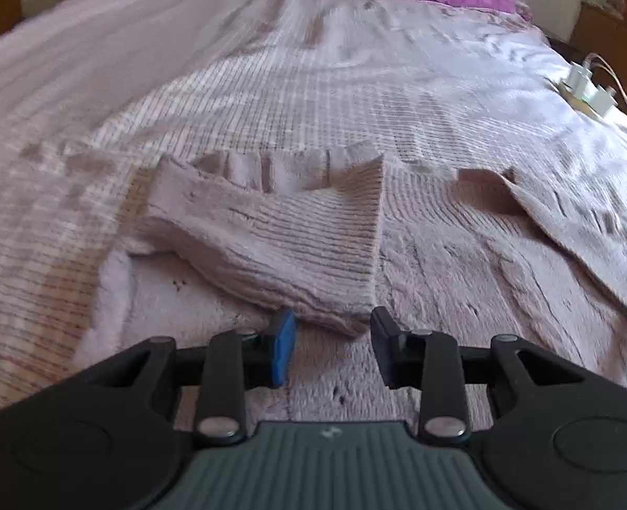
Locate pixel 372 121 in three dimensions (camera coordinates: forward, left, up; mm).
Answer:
(386, -61, 138)

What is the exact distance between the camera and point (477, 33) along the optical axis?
0.97m

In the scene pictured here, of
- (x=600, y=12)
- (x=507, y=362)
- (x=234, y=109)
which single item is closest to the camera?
(x=507, y=362)

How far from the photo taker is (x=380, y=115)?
40.2 centimetres

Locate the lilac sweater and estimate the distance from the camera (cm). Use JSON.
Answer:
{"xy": [472, 264], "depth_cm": 22.9}

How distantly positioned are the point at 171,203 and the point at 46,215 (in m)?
0.09

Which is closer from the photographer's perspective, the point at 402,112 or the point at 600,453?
the point at 600,453

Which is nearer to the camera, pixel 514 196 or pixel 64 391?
pixel 64 391

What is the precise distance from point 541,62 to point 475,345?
115.1cm

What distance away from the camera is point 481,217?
271 millimetres

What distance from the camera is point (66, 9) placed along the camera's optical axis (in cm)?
59.9

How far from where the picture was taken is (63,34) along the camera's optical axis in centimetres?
49.5

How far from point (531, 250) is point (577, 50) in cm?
237.1

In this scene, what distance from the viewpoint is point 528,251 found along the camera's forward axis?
24.4 cm

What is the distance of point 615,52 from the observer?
146.0cm

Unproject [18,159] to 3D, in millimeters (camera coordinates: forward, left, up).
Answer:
(253, 253, 74)

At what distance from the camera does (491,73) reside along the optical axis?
0.66 metres

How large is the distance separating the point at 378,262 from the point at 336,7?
87.0 centimetres
